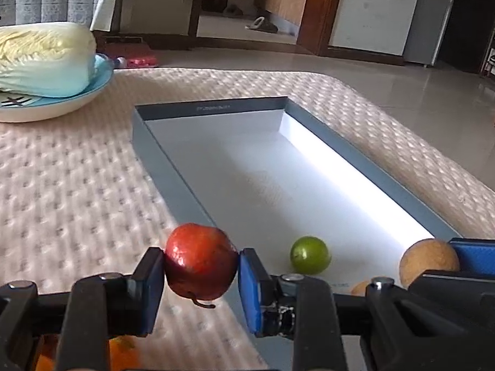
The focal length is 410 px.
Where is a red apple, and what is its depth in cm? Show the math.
Pixel: (201, 268)
Edge pixels: (182, 297), (215, 227)
Size in pixels = sqrt((215 - 182)^2 + (297 - 227)^2) = 77 px
True size ≈ 3.0 cm
Distance = focal length * true size / size in pixels = 410 * 3.0 / 77 = 16.0 cm
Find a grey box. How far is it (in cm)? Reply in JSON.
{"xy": [181, 197], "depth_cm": 28.0}
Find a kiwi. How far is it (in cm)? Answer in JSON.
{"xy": [428, 261], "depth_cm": 12.4}
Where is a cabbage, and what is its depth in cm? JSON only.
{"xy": [14, 61], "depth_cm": 39.3}
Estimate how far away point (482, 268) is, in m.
0.127
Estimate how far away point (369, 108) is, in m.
0.581
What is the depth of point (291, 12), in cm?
312.6
